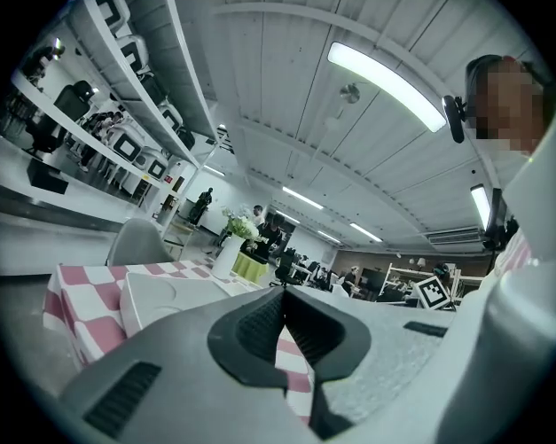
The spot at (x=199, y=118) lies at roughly 116 centimeters from the camera.
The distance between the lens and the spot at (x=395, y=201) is 229 centimeters.
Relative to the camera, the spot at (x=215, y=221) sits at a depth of 459 centimeters.
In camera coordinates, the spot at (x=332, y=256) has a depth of 498 centimeters.
